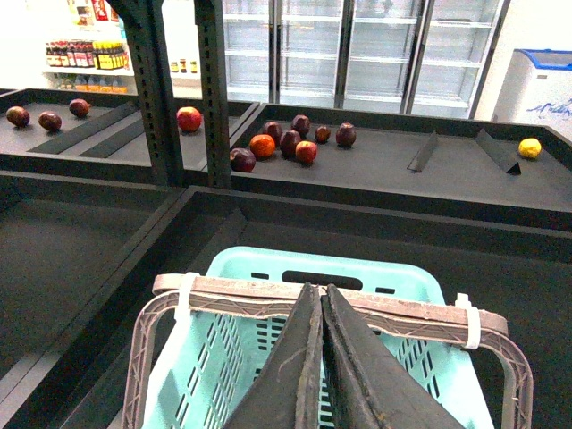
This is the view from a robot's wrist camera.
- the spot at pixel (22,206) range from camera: 97.3 centimeters
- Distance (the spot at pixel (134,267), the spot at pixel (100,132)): 108.4 centimeters
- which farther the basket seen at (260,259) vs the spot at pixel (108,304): the spot at pixel (108,304)
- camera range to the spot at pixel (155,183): 93.7 centimeters
